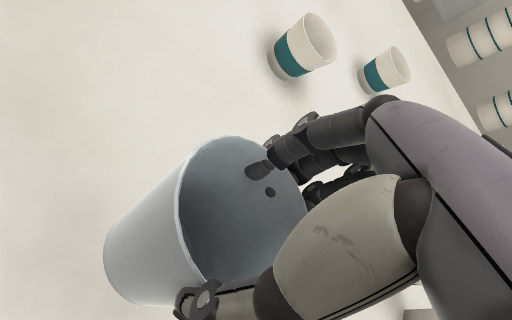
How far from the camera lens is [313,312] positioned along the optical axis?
8.5 cm

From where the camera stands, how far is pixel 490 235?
6.1 centimetres

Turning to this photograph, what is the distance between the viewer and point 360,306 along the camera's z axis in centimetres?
8.3

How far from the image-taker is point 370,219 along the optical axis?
0.077m

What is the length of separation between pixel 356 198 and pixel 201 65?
0.371 metres

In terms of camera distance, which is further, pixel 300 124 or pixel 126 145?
pixel 126 145

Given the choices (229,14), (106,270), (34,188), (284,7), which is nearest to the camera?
(106,270)

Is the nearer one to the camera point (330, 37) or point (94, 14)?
point (94, 14)

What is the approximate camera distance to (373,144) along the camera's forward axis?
101 millimetres

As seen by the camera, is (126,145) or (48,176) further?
(126,145)

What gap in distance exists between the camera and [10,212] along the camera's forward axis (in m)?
0.252

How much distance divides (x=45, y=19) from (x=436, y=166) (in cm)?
33.6

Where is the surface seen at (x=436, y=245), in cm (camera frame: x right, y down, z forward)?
(3.2, 1.5, 6.7)

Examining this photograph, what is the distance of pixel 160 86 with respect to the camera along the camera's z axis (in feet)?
1.225

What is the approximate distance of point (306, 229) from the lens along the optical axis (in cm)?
8.6

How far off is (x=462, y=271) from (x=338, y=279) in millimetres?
25

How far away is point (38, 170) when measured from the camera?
27.2cm

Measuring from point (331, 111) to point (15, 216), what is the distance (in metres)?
0.459

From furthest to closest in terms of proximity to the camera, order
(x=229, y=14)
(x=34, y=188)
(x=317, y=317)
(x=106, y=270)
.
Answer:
(x=229, y=14)
(x=34, y=188)
(x=106, y=270)
(x=317, y=317)

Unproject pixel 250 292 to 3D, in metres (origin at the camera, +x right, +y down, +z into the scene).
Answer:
(-0.001, 0.035, 0.100)

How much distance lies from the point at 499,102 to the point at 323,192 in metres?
1.358

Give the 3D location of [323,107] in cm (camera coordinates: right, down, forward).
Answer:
(10.5, -8.1, 58.4)
